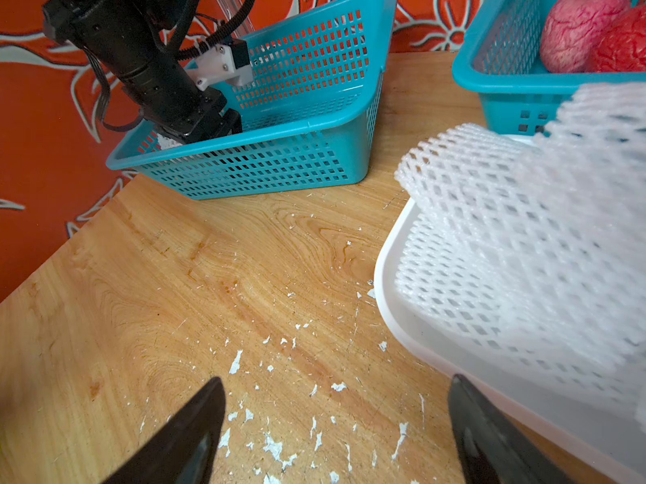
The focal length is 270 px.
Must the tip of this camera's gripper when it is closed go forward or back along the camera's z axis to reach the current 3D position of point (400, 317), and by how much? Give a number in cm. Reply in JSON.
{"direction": "forward", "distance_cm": 6.2}

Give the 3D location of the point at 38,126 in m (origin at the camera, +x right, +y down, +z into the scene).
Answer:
(-0.491, -0.187, 0.494)

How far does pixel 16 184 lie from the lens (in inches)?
19.61

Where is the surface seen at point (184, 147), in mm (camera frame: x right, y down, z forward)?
(-153, -98, 307)

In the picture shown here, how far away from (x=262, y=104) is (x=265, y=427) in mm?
473

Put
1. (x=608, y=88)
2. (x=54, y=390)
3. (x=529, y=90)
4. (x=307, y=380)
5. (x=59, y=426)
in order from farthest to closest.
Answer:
(x=54, y=390) → (x=59, y=426) → (x=307, y=380) → (x=529, y=90) → (x=608, y=88)

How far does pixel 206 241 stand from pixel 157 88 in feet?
0.557

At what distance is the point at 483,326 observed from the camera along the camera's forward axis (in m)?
0.154

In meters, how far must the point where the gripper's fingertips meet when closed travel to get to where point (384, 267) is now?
0.092

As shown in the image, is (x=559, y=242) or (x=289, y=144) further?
(x=289, y=144)

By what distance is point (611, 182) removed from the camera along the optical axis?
0.342 ft

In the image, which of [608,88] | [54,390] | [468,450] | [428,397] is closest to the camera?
[468,450]

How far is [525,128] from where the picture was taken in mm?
192

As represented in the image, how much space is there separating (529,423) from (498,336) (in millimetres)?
45

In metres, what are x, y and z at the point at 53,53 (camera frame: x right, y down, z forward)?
(-0.455, -0.299, 0.478)

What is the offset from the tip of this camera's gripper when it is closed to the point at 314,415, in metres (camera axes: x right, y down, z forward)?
(-0.012, 0.073, 0.111)

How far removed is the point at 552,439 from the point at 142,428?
1.014 ft

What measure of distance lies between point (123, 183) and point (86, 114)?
0.132 m

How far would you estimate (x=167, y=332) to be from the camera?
1.020 ft

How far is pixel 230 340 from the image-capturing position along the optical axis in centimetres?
27.2

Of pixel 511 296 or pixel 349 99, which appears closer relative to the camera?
pixel 511 296

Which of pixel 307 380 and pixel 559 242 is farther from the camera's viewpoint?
pixel 307 380

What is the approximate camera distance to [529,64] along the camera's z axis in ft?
0.932

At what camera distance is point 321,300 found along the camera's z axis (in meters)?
0.257

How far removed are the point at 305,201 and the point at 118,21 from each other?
0.228 m

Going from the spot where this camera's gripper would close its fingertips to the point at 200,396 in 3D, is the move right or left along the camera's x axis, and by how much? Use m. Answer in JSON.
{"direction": "left", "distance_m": 0.043}

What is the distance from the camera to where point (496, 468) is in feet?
0.228
